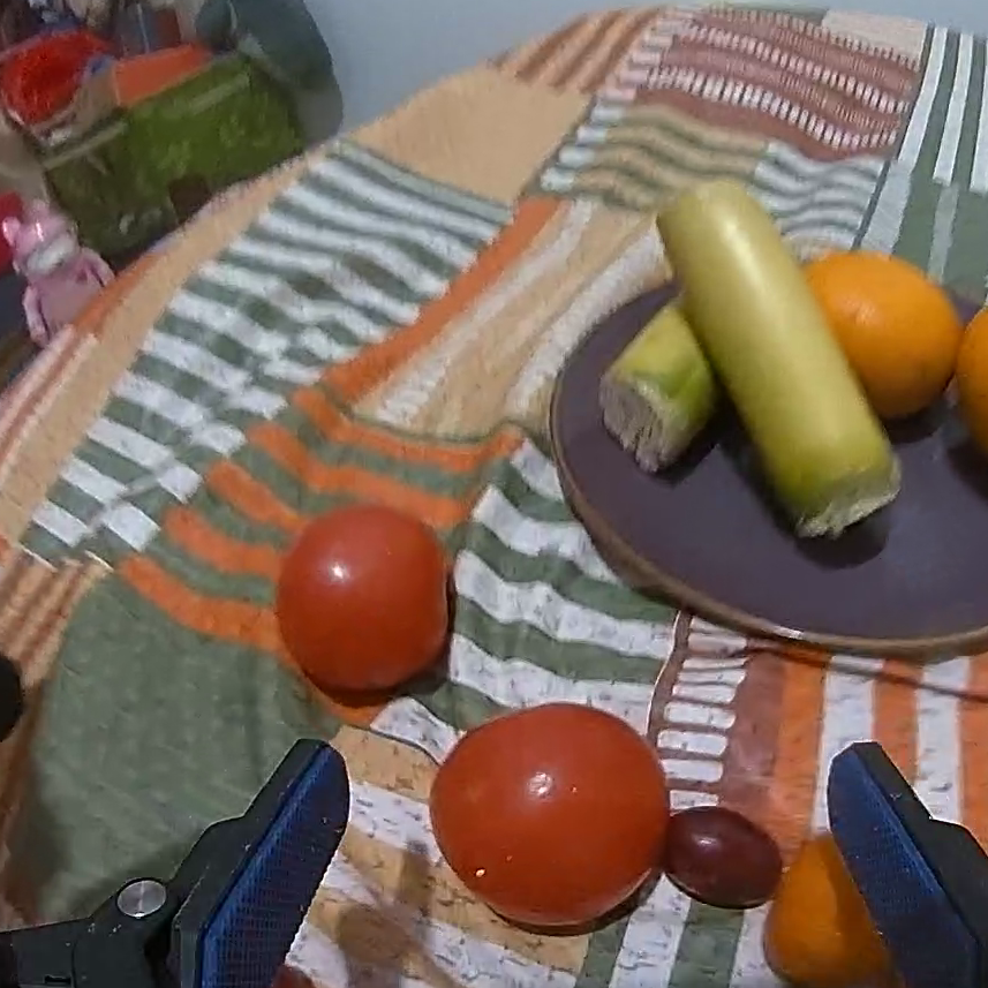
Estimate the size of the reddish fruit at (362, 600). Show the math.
Real size ≈ 4.8 cm
Opposite edges: (359, 506), (365, 692)
Apparent size = √((365 − 359)² + (692 − 506)²) = 186 px
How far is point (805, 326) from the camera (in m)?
0.189
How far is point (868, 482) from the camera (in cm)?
18.0
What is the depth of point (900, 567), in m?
0.192
